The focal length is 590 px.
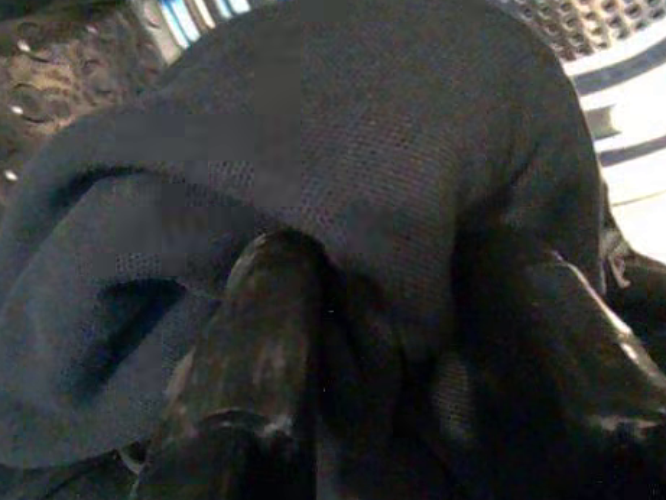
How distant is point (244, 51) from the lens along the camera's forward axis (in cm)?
9.7

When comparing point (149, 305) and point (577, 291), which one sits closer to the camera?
point (577, 291)

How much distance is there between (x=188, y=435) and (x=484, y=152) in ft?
0.187

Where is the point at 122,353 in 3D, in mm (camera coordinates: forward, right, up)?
(99, -37, -18)

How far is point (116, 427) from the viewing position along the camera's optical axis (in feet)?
0.327

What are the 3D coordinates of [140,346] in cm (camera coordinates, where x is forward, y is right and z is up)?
(9.9, -3.3, -1.7)

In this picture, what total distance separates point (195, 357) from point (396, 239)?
30mm

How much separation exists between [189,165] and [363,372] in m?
0.039

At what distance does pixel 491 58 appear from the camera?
0.092 metres

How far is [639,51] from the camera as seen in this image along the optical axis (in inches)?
18.14

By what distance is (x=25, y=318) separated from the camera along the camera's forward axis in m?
0.100

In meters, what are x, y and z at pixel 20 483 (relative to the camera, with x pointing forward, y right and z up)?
(0.107, -0.060, -0.044)

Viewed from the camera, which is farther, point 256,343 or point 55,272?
point 55,272

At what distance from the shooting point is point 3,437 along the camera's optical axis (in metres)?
0.104

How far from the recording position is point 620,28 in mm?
460

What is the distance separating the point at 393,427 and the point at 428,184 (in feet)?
0.128

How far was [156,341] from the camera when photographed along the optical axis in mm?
97

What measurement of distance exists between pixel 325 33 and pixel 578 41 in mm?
443

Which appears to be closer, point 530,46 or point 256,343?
point 256,343

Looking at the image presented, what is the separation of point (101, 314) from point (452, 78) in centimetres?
6.6

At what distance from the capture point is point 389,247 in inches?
3.07
